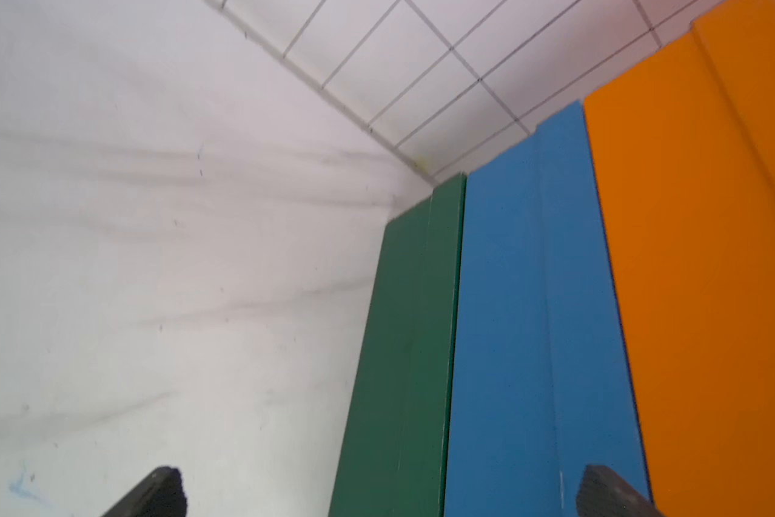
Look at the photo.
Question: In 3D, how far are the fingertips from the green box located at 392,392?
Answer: approximately 24.1 centimetres

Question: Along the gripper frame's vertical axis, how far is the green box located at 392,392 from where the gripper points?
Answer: 15.5 centimetres down

